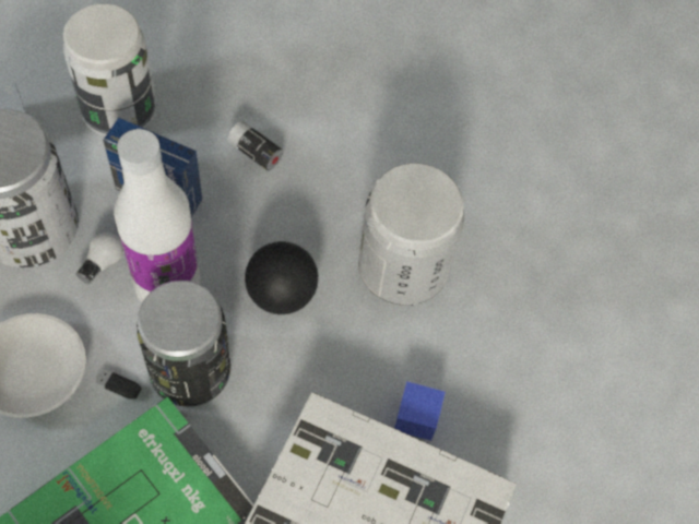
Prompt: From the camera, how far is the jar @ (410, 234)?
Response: 92.3 centimeters.

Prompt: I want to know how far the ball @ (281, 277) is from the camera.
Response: 96.5 centimeters.

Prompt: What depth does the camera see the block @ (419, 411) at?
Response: 94.6 centimeters.

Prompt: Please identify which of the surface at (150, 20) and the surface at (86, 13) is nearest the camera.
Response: The surface at (86, 13).

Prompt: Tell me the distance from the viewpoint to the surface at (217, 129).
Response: 110.7 centimeters.

